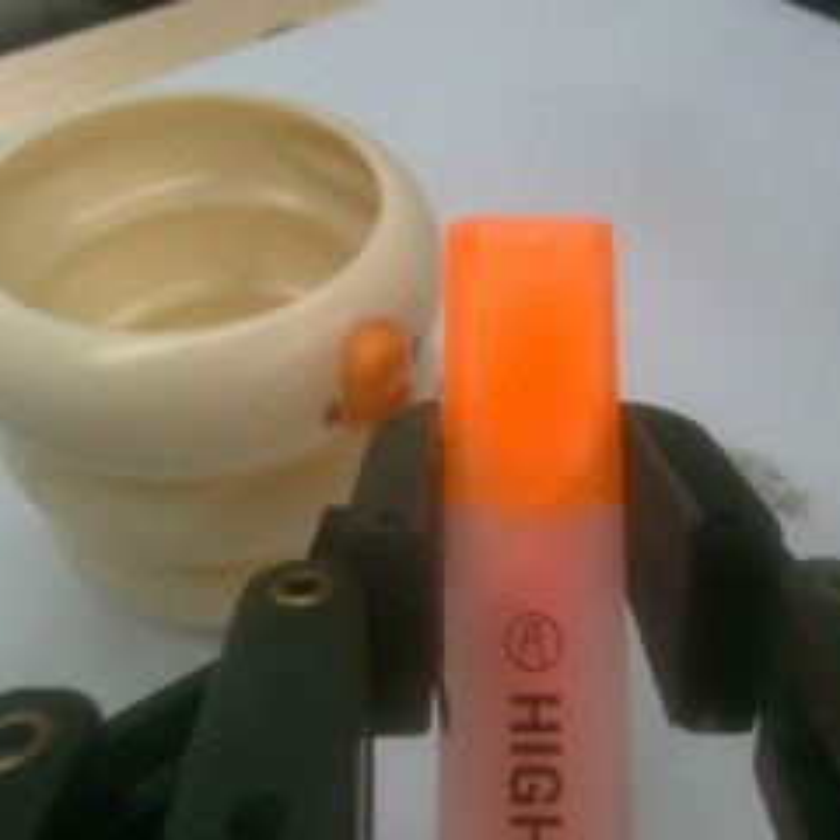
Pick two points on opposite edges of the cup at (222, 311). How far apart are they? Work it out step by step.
True size ≈ 10.2 cm
Opposite edges: (4, 460), (412, 182)
Size in pixels = √((412 - 4)² + (460 - 182)²) = 494 px
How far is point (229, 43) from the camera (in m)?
0.43
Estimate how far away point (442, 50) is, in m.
0.40
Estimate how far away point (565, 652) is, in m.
0.08
